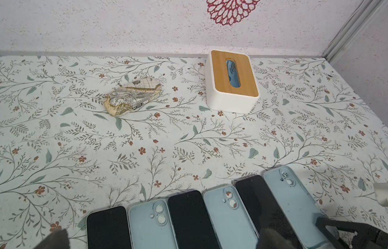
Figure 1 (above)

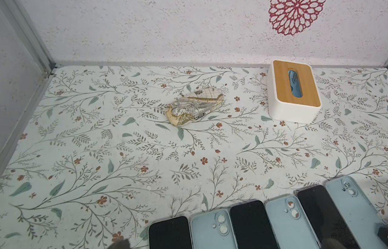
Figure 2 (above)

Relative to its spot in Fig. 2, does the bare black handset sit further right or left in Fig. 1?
Left

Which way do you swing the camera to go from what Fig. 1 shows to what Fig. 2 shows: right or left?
Left

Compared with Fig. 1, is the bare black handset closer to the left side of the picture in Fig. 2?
No

